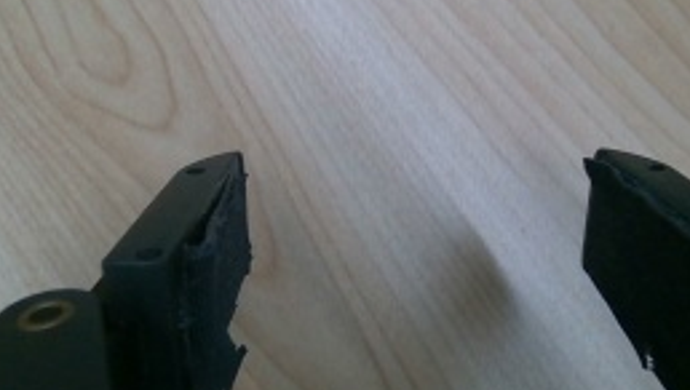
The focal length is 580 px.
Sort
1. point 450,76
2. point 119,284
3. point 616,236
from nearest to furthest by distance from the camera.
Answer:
point 119,284 < point 616,236 < point 450,76

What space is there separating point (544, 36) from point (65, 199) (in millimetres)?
113

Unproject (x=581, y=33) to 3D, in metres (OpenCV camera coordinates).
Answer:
(0.059, -0.041, 0.140)

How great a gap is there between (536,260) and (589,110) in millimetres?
40

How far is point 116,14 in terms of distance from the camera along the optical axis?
0.406 ft

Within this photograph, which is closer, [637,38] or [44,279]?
[44,279]

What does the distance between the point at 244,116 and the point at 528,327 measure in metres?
0.073

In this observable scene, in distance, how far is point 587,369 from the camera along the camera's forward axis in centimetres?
11.9

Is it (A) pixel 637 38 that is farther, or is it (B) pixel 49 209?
(A) pixel 637 38

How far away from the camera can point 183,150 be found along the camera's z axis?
11.9 centimetres

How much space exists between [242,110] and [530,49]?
0.071 metres

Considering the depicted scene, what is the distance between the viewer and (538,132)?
0.132m

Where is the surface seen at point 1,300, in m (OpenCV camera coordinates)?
(-0.061, 0.019, 0.107)

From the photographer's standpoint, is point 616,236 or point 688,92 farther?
point 688,92

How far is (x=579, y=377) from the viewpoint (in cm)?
11.9

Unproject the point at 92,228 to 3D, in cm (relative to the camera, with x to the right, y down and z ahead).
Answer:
(-4.8, 0.6, 11.2)

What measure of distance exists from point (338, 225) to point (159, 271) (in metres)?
0.058

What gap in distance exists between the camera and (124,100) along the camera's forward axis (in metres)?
0.119

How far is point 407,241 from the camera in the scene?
121 millimetres

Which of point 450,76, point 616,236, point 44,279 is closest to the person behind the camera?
point 616,236

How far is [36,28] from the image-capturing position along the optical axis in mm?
120

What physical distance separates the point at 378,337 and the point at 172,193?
0.175 feet

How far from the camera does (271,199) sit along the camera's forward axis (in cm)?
11.9
